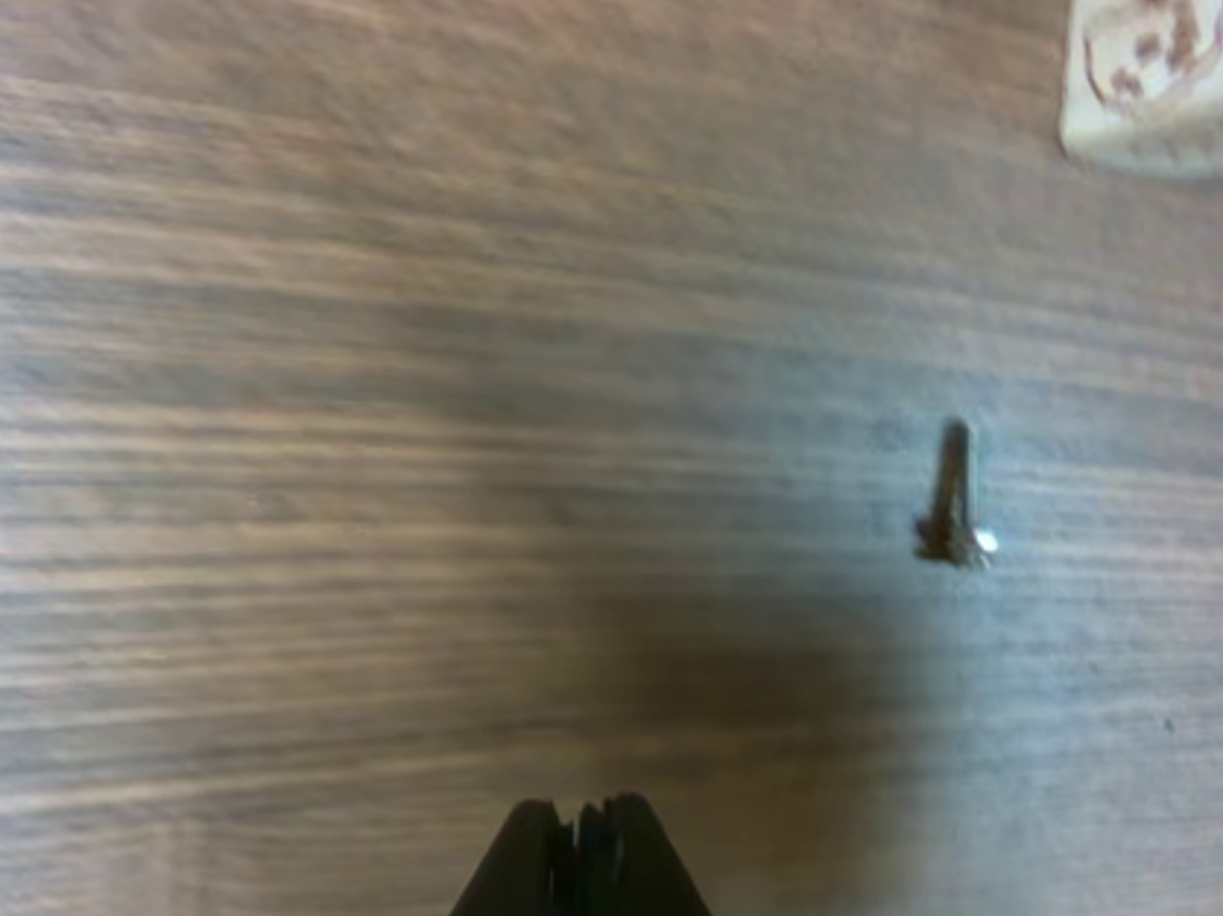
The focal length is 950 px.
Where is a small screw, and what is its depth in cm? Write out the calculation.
Location: (964, 545)
Edge pixels: (956, 419), (956, 566)
Size in the image = 566 - 419 = 147 px
Real size ≈ 2.4 cm
Distance from the camera = focal length · real size / size in the image = 950 · 2.4 / 147 = 15.5 cm
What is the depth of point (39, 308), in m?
0.102
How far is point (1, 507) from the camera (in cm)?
10.3
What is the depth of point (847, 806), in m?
0.151
